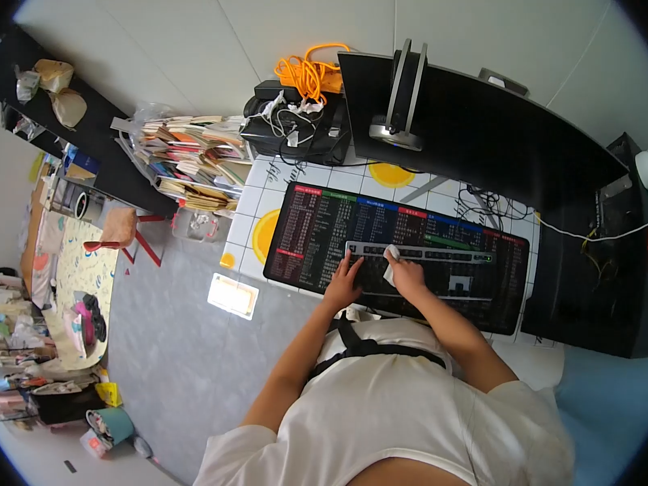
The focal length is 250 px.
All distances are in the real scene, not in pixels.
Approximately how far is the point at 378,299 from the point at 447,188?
36.2 cm

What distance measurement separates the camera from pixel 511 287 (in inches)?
21.65

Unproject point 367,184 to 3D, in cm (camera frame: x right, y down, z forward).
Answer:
(12.0, -16.1, 67.4)

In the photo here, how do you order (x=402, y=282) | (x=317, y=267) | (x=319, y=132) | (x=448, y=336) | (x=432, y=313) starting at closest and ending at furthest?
1. (x=448, y=336)
2. (x=432, y=313)
3. (x=402, y=282)
4. (x=319, y=132)
5. (x=317, y=267)

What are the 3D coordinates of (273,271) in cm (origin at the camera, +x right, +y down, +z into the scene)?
(-14.0, 7.9, 69.1)

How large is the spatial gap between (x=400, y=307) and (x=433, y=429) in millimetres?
466

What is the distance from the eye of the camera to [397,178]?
0.66m

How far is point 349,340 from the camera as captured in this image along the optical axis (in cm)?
43.3

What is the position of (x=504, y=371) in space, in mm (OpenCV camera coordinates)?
(265, 189, 261)

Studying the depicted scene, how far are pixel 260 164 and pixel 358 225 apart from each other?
36.9 cm

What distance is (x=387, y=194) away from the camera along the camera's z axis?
66.0 centimetres

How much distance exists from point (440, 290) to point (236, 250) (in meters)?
0.59

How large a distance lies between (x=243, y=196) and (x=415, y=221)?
20.34 inches

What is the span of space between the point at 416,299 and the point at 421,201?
284 millimetres

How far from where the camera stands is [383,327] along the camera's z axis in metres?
0.45

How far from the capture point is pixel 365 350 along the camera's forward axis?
38.7cm

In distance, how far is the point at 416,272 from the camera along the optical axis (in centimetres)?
51.9

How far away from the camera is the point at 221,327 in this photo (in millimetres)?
1563

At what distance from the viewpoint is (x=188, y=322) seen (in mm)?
1713

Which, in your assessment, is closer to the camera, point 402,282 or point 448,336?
point 448,336

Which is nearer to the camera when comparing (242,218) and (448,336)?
(448,336)

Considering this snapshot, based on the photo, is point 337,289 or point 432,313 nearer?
point 432,313

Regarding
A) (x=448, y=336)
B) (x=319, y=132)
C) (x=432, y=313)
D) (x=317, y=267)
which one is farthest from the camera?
(x=317, y=267)
